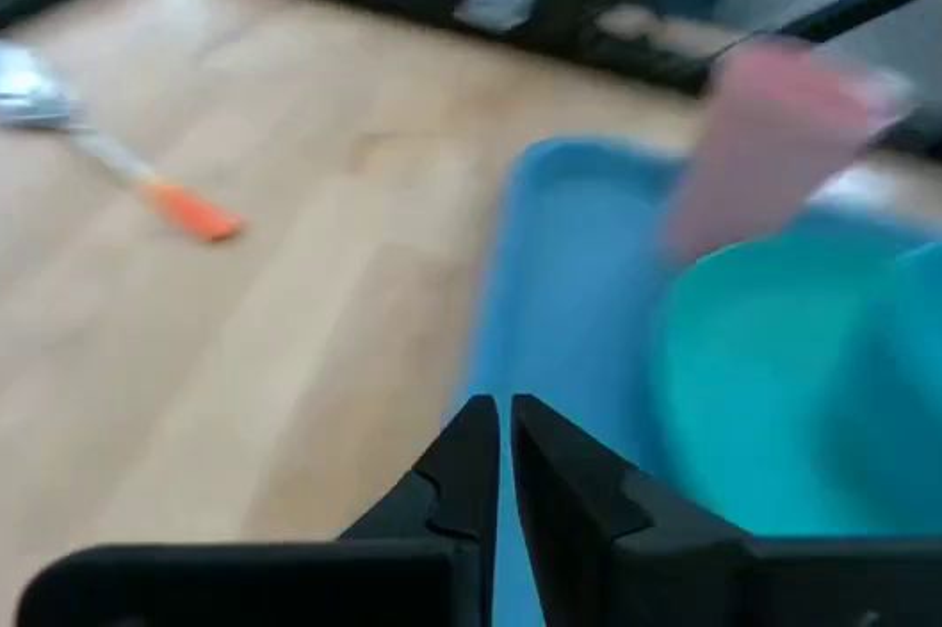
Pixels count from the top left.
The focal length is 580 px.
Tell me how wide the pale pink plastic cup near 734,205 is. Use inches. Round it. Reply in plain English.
The pale pink plastic cup near 734,205 measures 3 inches across.

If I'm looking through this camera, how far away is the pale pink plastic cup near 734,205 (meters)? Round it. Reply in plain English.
Measured from the camera, the pale pink plastic cup near 734,205 is 0.30 meters away.

